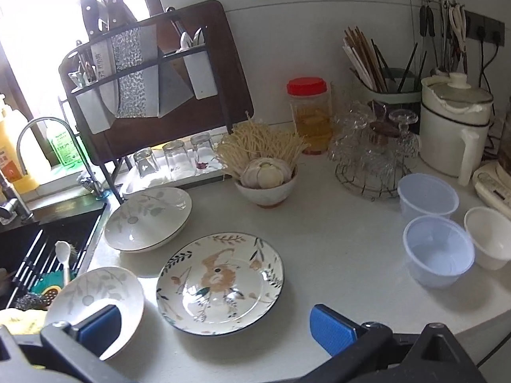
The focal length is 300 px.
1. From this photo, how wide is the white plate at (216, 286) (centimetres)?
18.1 cm
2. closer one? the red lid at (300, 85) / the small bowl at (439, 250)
the small bowl
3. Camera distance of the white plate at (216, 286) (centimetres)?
42.2 cm
